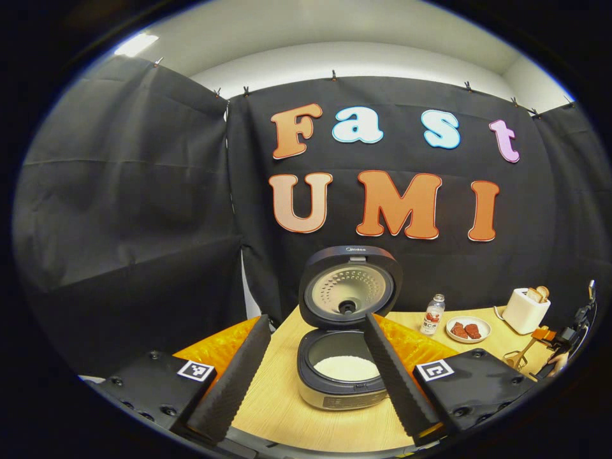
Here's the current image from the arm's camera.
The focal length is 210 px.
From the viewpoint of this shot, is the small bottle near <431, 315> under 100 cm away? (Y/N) Y
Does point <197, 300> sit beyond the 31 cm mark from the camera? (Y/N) Y
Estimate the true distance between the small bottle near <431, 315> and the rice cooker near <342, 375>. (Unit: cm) 36.3 cm
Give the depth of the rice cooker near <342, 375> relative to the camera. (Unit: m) 0.395 m
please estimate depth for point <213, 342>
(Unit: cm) 9.9 cm
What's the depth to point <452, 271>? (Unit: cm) 72.1 cm
